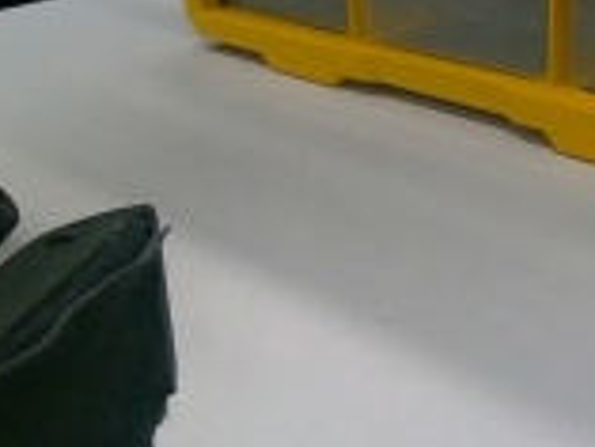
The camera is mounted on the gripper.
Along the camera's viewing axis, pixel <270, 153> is 36.7 centimetres out.
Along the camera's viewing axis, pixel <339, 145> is 36.6 centimetres out.
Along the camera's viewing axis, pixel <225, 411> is 22.3 centimetres out.
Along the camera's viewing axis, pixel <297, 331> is 25.0 centimetres out.
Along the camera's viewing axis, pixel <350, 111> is 40.1 centimetres out.
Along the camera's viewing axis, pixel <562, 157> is 33.2 centimetres out.
